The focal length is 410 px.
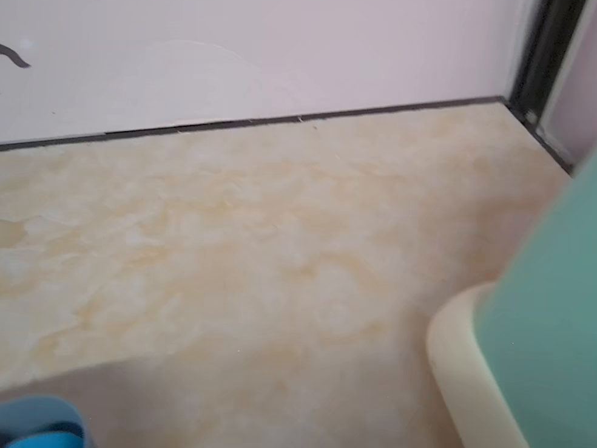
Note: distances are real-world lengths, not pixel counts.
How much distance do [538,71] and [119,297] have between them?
44.4 centimetres

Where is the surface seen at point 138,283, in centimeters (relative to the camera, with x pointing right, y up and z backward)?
(-10.1, -3.7, -27.3)

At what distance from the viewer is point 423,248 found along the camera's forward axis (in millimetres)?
282

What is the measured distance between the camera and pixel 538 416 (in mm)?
131

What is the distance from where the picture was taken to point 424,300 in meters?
0.249

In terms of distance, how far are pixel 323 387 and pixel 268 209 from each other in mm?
144

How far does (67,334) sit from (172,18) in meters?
0.266

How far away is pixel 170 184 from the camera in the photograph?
13.69 inches

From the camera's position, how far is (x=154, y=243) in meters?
0.299

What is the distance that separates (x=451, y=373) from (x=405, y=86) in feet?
1.144

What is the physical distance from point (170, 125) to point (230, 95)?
0.222ft

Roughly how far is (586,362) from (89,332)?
249 millimetres

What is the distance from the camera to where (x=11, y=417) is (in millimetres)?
175

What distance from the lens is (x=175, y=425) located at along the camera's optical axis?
20.5cm

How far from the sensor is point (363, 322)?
242mm

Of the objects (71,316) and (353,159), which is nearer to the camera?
(71,316)

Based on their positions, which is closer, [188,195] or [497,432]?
[497,432]

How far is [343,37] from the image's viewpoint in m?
0.412

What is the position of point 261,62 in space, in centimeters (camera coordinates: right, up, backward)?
(-3.3, 14.5, -41.6)

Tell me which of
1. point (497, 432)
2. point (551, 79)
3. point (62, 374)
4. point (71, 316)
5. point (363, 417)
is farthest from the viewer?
point (551, 79)

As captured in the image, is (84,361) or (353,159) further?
(353,159)

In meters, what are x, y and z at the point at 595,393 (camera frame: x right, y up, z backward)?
(0.089, -0.047, -0.110)

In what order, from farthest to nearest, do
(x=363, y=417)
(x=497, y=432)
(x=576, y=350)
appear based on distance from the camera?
1. (x=363, y=417)
2. (x=497, y=432)
3. (x=576, y=350)
